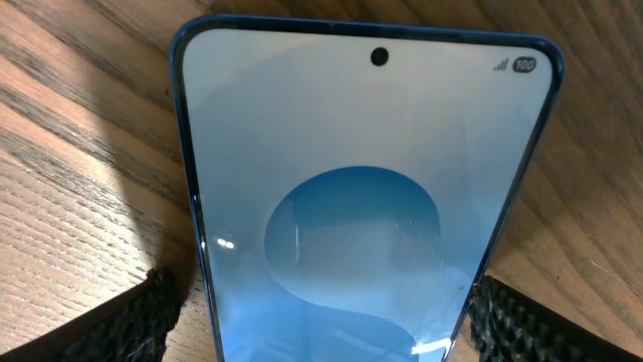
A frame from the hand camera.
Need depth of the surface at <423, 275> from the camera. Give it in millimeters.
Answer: The surface at <423, 275> sits about 96 millimeters away.
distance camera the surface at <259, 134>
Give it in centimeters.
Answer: Its depth is about 7.2 centimeters.
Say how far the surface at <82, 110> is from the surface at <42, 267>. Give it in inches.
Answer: Somewhere around 2.0 inches.
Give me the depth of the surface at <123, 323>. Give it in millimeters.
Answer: Maybe 77 millimeters.
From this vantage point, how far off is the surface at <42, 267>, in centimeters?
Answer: That's 9.0 centimeters.
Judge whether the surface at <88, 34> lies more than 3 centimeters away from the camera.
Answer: yes
